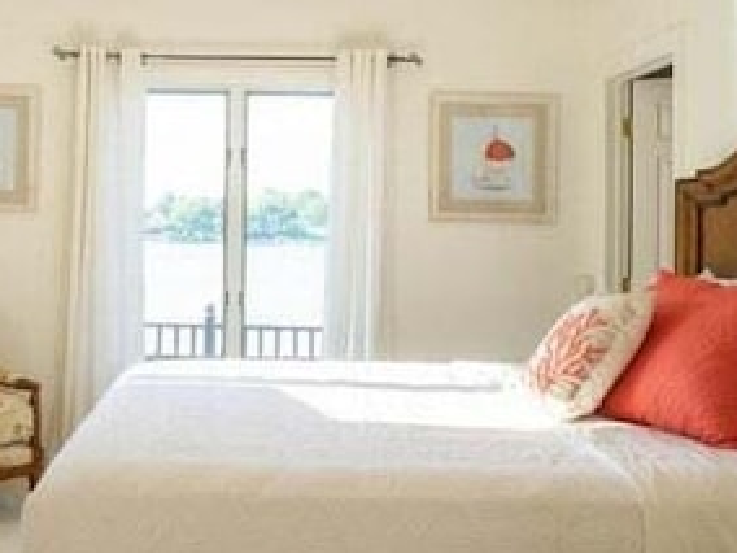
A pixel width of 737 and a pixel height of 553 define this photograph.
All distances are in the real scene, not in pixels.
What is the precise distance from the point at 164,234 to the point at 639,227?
2.23 meters

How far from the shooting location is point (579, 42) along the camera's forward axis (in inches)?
170

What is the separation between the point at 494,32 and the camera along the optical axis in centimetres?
424

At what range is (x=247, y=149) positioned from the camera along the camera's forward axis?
4.14 meters

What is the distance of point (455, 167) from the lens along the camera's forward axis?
4.23 metres

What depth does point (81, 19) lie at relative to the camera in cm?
392

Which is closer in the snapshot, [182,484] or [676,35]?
[182,484]

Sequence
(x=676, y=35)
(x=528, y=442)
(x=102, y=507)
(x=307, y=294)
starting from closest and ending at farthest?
(x=102, y=507)
(x=528, y=442)
(x=676, y=35)
(x=307, y=294)

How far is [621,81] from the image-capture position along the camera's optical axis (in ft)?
13.4

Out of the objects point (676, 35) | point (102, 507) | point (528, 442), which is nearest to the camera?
point (102, 507)

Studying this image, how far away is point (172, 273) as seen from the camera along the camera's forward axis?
13.7ft

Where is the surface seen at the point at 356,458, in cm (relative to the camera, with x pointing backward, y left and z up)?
(-181, 3, -38)

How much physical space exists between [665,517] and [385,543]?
1.71ft

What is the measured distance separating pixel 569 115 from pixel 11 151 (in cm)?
275

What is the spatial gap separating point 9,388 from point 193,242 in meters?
1.16

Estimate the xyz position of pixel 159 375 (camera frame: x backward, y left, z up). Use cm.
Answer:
(-263, 67, -31)

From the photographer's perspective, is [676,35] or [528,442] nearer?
[528,442]

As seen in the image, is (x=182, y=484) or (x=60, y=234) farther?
(x=60, y=234)

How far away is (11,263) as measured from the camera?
394cm

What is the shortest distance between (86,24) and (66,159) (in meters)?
0.68

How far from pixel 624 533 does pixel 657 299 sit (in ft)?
3.42

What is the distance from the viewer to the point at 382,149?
409 centimetres

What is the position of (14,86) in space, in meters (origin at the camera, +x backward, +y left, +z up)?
(-3.88, 1.74, 0.93)
